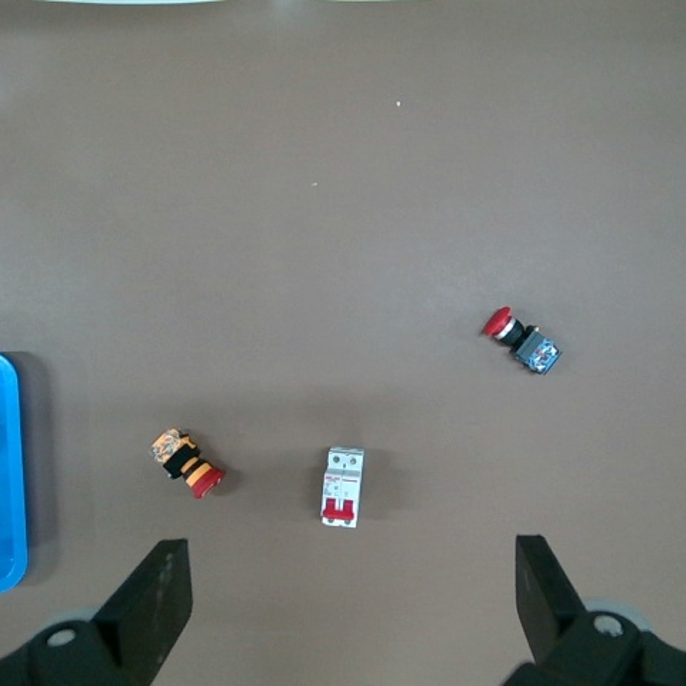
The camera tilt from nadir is 5°.
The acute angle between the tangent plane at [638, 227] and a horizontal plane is 0°.
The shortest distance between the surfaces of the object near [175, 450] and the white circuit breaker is 0.11 m.
